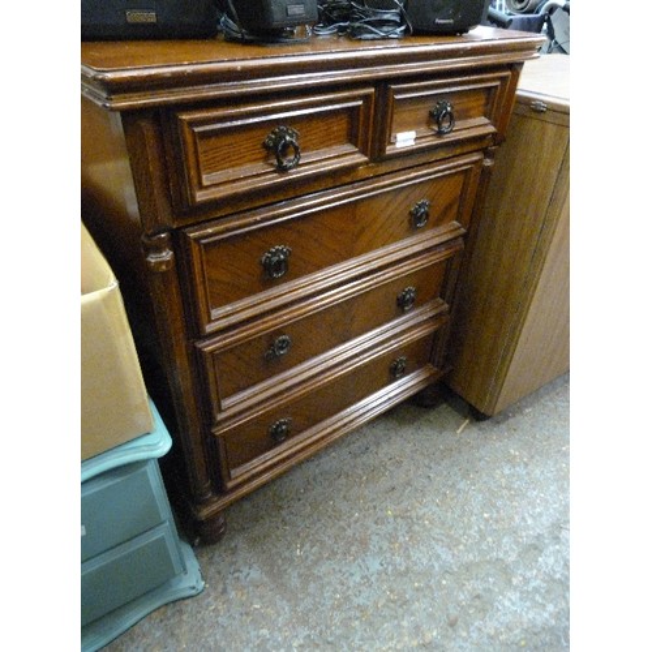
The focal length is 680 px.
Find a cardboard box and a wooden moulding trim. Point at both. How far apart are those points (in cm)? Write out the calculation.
Cardboard box: pixel (107, 360), depth ≈ 107.5 cm
Wooden moulding trim: pixel (288, 76), depth ≈ 103.5 cm
Difference across the image ≈ 51.9 cm
Depth difference = 107.5 − 103.5 = 4.0 cm
Distance = √(difference across the image² + depth difference²) = √(51.9² + 4.0²) = 52.1 cm
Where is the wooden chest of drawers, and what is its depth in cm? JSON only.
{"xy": [286, 231], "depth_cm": 121.7}
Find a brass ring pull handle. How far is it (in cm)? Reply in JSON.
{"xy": [284, 148], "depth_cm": 109.3}
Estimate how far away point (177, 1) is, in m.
1.105
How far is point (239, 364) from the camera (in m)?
1.320
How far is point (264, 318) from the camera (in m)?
1.281
